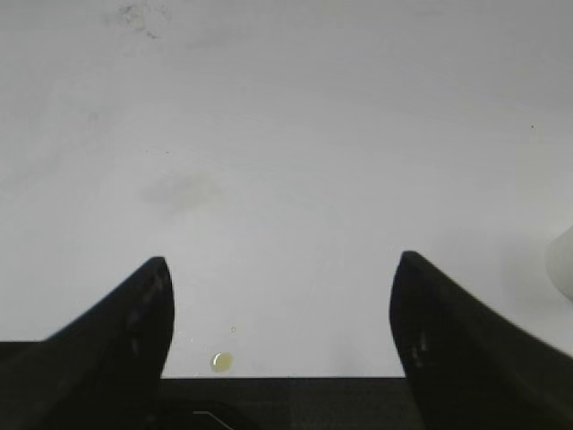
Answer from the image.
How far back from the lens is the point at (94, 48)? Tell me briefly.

The depth at the point at (94, 48) is 39.9 centimeters.

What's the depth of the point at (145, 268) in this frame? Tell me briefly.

The point at (145, 268) is at a depth of 10.8 centimeters.

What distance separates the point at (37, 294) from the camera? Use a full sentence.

The estimated depth of the point at (37, 294) from the camera is 32.3 centimeters.

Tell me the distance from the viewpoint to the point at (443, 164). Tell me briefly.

The point at (443, 164) is at a depth of 35.5 centimeters.

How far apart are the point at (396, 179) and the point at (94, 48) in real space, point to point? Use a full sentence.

In the real scene, the point at (396, 179) and the point at (94, 48) are separated by 29.1 centimeters, point to point.

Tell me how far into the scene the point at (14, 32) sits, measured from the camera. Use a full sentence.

The estimated depth of the point at (14, 32) from the camera is 40.7 centimeters.

